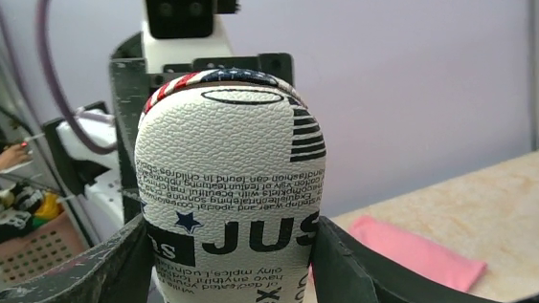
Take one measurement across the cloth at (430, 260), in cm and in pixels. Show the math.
True size ≈ 22.3 cm
Opposite edges: (351, 227), (477, 279)
Apparent size = √((477 − 351)² + (279 − 227)²) = 136 px
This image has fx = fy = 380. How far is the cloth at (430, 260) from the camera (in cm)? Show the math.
Distance from the camera = focal length × true size / apparent size = 380 × 22.3 / 136 = 62.3 cm
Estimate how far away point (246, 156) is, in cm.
11.2
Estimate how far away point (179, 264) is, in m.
0.129
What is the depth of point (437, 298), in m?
0.068
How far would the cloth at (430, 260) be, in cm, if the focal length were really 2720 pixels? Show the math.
Distance from the camera = focal length × true size / apparent size = 2720 × 22.3 / 136 = 446.0 cm
